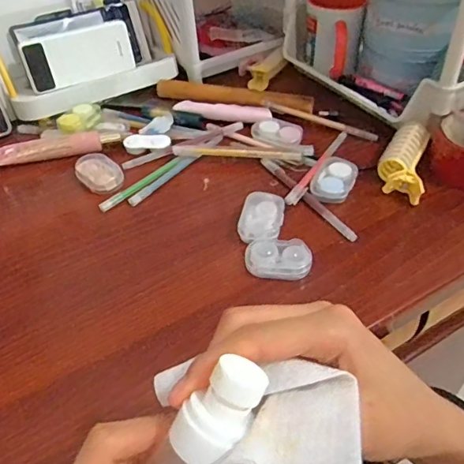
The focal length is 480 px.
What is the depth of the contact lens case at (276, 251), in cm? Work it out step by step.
Endpoints: (250, 193), (297, 280)
Real size ≈ 9.5 cm
Size in the image = √((297 - 250)² + (280 - 193)²) = 99 px
Depth = focal length × real size / size in the image = 480 × 9.5 / 99 = 46.1 cm
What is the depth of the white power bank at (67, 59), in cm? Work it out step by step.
Endpoints: (21, 61), (128, 34)
Real size ≈ 15.1 cm
Size in the image = √((128 - 21)² + (61 - 34)²) = 110 px
Depth = focal length × real size / size in the image = 480 × 15.1 / 110 = 65.9 cm
